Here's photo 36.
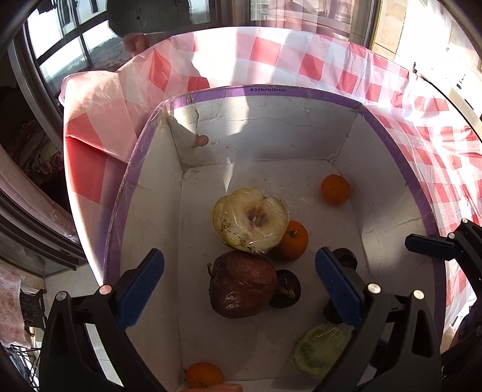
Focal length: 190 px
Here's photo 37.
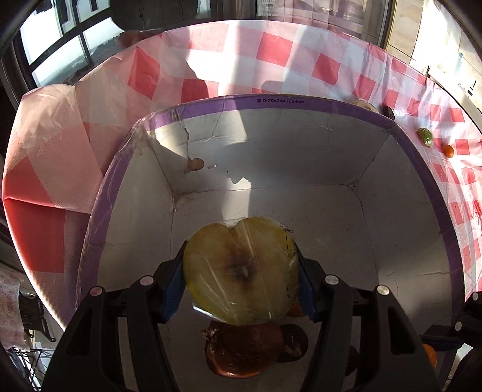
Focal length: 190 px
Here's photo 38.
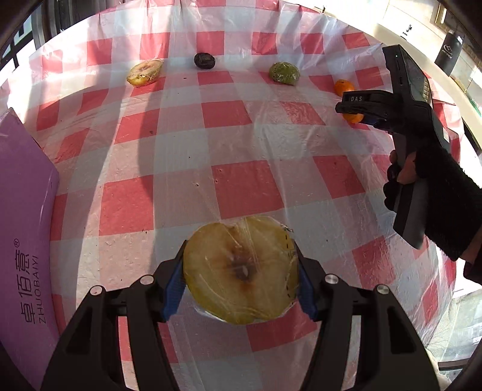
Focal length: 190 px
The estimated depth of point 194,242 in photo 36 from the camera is 21 centimetres.
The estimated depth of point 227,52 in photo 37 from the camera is 23 centimetres.
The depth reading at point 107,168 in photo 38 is 16 centimetres.
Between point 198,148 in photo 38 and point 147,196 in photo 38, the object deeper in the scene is point 198,148 in photo 38.
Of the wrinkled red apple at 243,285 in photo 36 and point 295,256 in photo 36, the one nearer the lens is the wrinkled red apple at 243,285 in photo 36.
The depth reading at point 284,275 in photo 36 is 18 centimetres.
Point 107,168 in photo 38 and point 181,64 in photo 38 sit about 25 centimetres from each other.
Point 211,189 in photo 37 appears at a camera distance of 22 centimetres.
